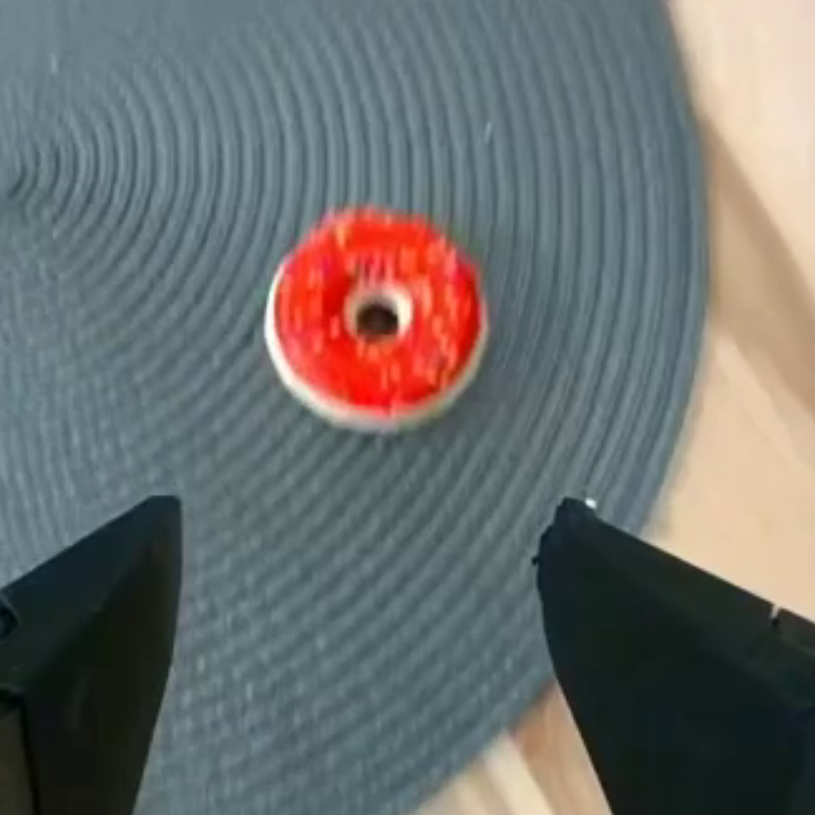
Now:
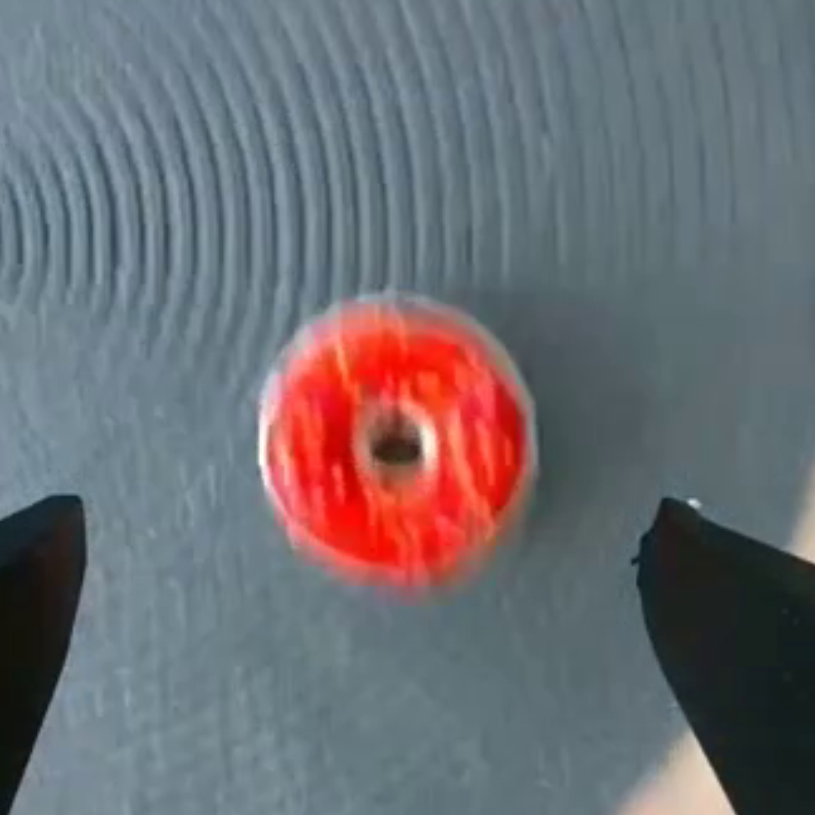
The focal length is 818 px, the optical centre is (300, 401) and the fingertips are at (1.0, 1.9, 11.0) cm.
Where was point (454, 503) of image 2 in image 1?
[427, 347]
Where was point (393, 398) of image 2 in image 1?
[380, 270]
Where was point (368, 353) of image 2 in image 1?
[362, 236]
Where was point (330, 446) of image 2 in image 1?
[330, 301]
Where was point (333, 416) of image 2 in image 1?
[333, 279]
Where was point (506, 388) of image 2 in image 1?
[466, 268]
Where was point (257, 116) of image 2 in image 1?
[273, 97]
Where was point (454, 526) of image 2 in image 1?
[427, 365]
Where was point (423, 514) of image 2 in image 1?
[401, 357]
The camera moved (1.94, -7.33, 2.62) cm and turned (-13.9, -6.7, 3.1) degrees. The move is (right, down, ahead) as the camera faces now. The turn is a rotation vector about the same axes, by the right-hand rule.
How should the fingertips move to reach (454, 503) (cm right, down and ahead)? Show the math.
Match in image 1: (427, 347)
Lens distortion: small
Corrected for the turn = (427, 347) rotated by (13.9, 6.7, -3.1) degrees = (527, 126)
Parallax in y = 126 - 503 = -377 px
Pixels from centre = 126 - 401 = -275 px
Depth = (focal length * move down - pixels from centre * move ahead) / parallax = (818 * (-7.33) - (-275) * 2.62) / (-377) = (-5995.94 - (-720.5)) / (-377) = -5275.44 / (-377) = 14.0 cm
Right of the camera = (x - centre x) * depth / focal length = (454 - 300) * 14.0 / 818 = 2.6 cm
Down from the camera = (y - centre y) * depth / focal length = (503 - 401) * 14.0 / 818 = 1.7 cm
From the fingertips = (right, down, depth) - fingertips = (2.6, 1.7, 14.0) - (1.0, 1.9, 11.0) = (1.6, -0.2, 3.0) cm
Would closing now pinch that exact spot? no
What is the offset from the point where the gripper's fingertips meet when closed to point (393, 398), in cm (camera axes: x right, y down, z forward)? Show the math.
Match in image 1: (380, 270)
Lens distortion: small
Corrected for the turn = (380, 270) rotated by (13.9, 6.7, -3.1) degrees = (475, 41)
Parallax in y = 41 - 398 = -357 px
Pixels from centre = 41 - 401 = -360 px
Depth = (focal length * move down - pixels from centre * move ahead) / parallax = (818 * (-7.33) - (-360) * 2.62) / (-357) = (-5995.94 - (-943.2)) / (-357) = -5052.74 / (-357) = 14.2 cm
Right of the camera = (x - centre x) * depth / focal length = (393 - 300) * 14.2 / 818 = 1.6 cm
Down from the camera = (y - centre y) * depth / focal length = (398 - 401) * 14.2 / 818 = -0.1 cm
From the fingertips = (right, down, depth) - fingertips = (1.6, -0.1, 14.2) - (1.0, 1.9, 11.0) = (0.6, -2.0, 3.2) cm
Would closing now pinch that exact spot? no
